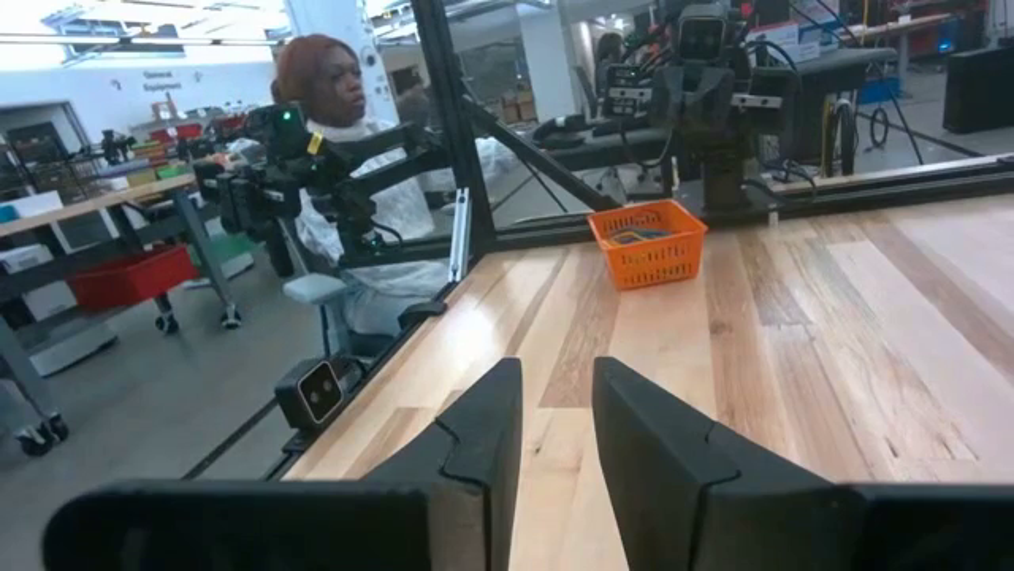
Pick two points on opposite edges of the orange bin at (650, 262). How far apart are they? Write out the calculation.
Actual size ≈ 10.5 cm
Opposite edges: (603, 252), (703, 234)
Apparent size = √((703 - 603)² + (252 - 234)²) = 102 px
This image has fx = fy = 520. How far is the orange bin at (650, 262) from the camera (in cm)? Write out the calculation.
Distance = focal length × actual size / apparent size = 520 × 10.5 / 102 = 53.5 cm
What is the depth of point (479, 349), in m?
0.525
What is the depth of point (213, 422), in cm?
218.4
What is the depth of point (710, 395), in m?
0.380
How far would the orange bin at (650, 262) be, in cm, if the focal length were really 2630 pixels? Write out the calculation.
Distance = focal length × actual size / apparent size = 2630 × 10.5 / 102 = 270.7 cm
